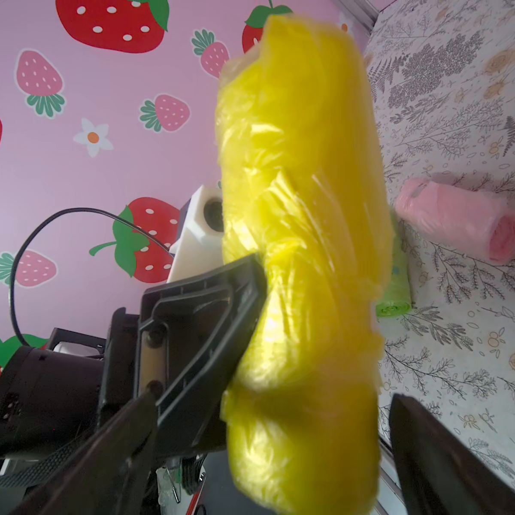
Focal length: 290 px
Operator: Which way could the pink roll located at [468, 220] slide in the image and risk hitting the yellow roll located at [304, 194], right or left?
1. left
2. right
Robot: 1.
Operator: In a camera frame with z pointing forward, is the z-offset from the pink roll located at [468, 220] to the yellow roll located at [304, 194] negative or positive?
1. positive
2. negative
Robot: 2.
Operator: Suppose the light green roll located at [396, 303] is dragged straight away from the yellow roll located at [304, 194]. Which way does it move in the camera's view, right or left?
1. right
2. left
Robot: 1.
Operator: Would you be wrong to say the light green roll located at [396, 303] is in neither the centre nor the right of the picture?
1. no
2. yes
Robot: 2.
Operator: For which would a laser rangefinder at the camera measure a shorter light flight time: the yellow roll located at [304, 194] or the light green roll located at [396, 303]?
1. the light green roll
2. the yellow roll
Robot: 2.
